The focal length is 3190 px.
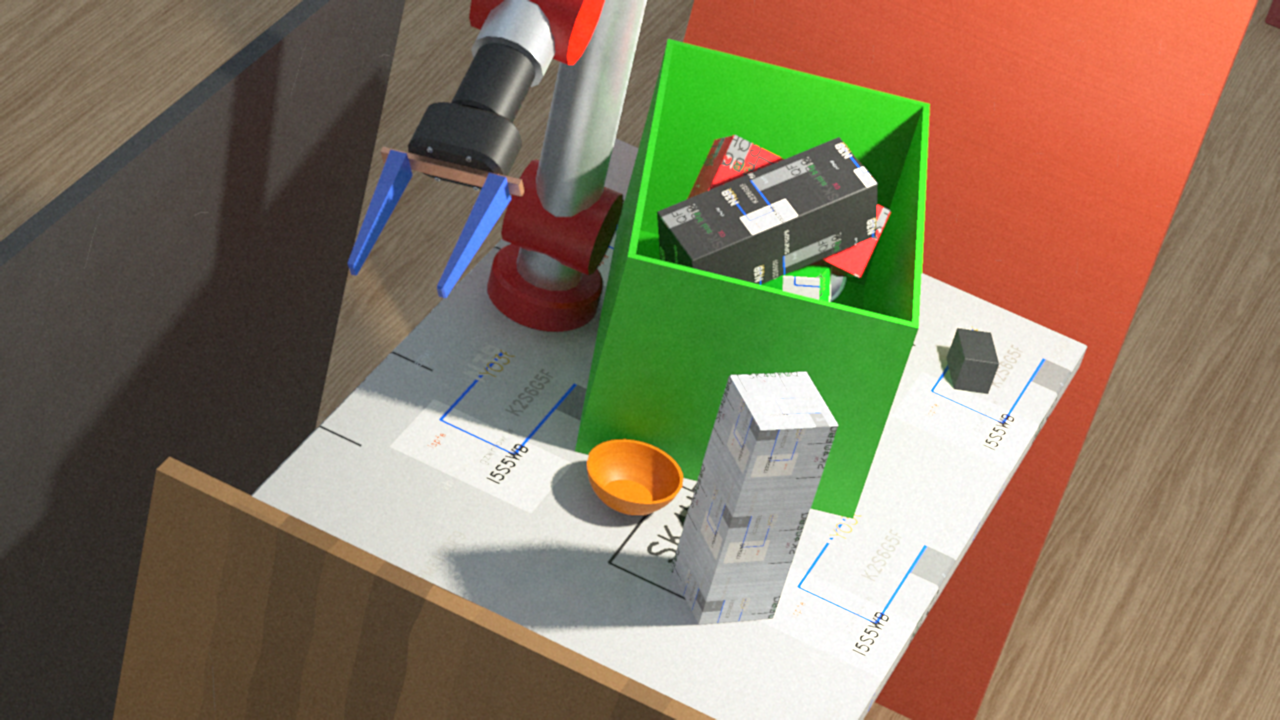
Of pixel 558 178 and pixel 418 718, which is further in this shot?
pixel 558 178

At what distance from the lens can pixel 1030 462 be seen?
3589mm

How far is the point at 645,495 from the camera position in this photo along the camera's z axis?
9.349 feet

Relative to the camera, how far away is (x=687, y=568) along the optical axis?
2.747 m

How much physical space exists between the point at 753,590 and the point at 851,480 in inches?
7.59

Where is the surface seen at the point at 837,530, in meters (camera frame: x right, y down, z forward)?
(0.178, 0.154, 2.878)

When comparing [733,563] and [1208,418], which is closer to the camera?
[733,563]

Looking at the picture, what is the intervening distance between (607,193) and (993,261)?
2.153 ft

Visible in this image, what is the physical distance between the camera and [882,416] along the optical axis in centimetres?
282.6

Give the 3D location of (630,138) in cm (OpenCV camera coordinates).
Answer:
(-1.4, -32.8, 472.8)

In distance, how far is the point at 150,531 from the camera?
2557 millimetres

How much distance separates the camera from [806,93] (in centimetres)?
307.6

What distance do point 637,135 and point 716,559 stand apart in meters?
2.108

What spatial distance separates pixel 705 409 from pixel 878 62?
0.712m

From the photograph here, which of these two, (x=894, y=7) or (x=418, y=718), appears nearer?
(x=418, y=718)

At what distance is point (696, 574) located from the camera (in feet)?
8.959

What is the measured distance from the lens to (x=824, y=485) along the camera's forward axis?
2.877 metres
